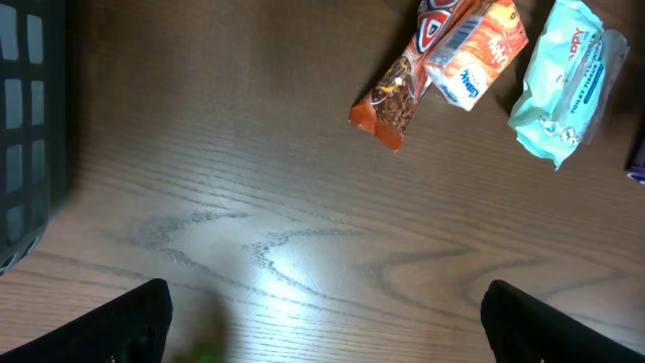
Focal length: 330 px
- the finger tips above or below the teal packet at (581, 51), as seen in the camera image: below
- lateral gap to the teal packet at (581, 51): 200 millimetres to the right
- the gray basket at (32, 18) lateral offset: 173 millimetres to the left
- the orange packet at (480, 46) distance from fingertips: 221 millimetres
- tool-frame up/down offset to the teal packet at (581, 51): 52 millimetres up
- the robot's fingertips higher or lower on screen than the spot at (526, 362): higher
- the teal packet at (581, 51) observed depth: 252 millimetres
